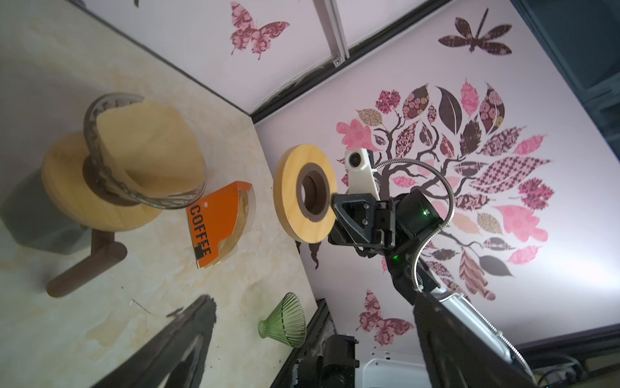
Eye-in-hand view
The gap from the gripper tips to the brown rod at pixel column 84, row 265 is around 9 in.
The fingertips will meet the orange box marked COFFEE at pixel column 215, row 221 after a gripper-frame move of 7 in left, 6 in down and 10 in forward.
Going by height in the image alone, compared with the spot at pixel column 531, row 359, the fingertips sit higher.
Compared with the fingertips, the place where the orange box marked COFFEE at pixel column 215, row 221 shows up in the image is higher.
